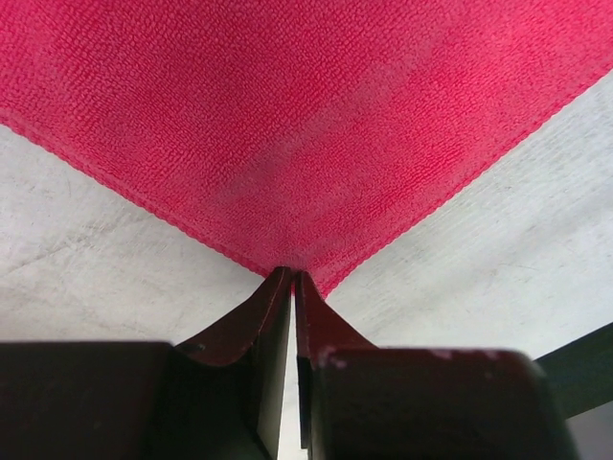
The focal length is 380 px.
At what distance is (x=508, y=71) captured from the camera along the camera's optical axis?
107 millimetres

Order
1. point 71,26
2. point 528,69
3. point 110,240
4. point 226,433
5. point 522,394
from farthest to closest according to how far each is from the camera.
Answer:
point 110,240 > point 528,69 > point 71,26 > point 226,433 > point 522,394

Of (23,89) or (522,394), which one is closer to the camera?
(522,394)

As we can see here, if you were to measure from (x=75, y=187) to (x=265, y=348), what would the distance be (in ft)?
0.25

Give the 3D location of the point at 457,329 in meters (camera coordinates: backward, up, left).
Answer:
(-0.199, -0.050, -0.081)

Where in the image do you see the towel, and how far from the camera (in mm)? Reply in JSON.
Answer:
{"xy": [306, 115], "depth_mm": 108}

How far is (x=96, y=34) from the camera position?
8.8 centimetres

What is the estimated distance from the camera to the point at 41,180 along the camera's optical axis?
11.0 cm

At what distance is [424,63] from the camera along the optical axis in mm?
102

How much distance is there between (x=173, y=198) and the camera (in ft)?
0.40

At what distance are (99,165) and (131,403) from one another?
9.7 centimetres

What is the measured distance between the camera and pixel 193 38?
0.09 metres

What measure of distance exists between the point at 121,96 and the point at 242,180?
0.133 feet

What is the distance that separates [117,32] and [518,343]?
242mm

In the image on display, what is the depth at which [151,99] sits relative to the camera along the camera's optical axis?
9.9 cm

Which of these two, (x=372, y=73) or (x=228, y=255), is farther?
(x=228, y=255)

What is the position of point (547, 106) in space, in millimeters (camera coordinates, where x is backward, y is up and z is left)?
(-116, 40, -76)

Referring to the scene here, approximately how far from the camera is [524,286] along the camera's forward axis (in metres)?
0.18
